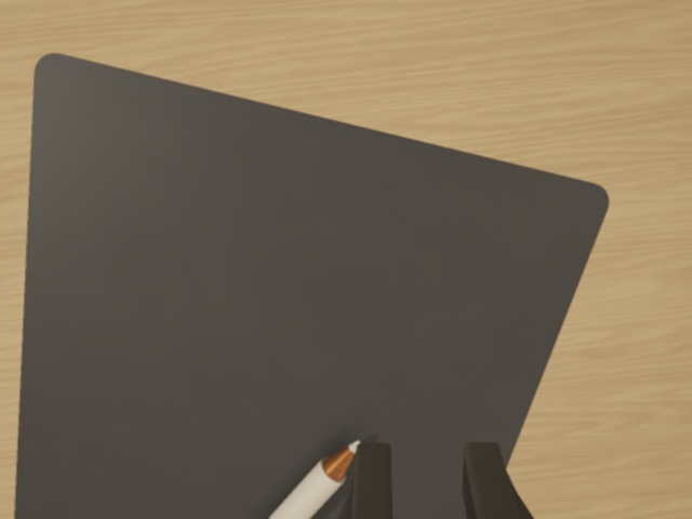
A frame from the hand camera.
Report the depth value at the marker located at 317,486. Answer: 0.30 m
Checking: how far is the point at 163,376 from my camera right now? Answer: 0.30 m
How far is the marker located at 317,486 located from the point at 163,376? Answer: 0.10 m
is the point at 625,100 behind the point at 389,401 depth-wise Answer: No
